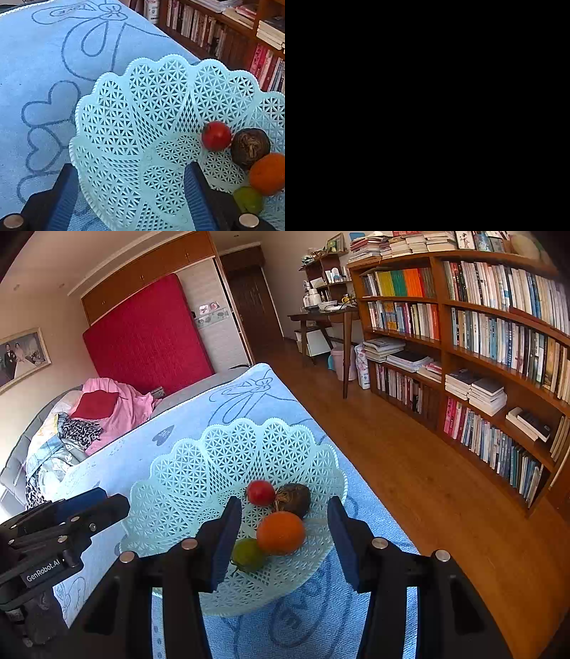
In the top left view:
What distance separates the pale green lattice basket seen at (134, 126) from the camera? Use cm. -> 25.0 centimeters.
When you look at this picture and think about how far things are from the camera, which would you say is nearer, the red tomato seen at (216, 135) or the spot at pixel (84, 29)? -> The red tomato seen at (216, 135).
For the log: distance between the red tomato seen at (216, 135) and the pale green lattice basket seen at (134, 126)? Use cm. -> 7.8 centimeters.
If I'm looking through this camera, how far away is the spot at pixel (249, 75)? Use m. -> 0.264 meters.
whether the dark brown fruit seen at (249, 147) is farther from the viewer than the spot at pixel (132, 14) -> No.
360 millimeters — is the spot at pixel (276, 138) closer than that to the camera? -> Yes.
